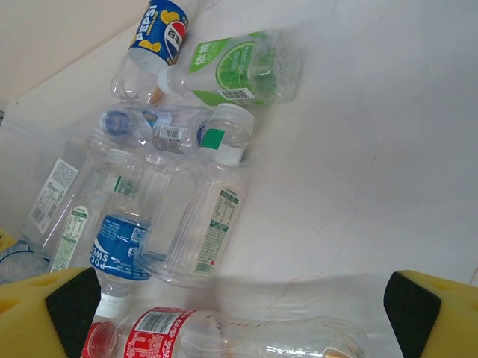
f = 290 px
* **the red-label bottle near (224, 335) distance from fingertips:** 15 cm
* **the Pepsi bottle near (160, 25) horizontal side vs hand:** left
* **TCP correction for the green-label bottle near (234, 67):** 1 cm to the left / 4 cm up
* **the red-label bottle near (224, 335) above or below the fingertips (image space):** below
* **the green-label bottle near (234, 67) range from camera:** 26 cm
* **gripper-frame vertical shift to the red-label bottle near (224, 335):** 13 cm down
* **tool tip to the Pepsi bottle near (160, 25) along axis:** 34 cm
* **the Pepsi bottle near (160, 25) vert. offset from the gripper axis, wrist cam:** 8 cm up
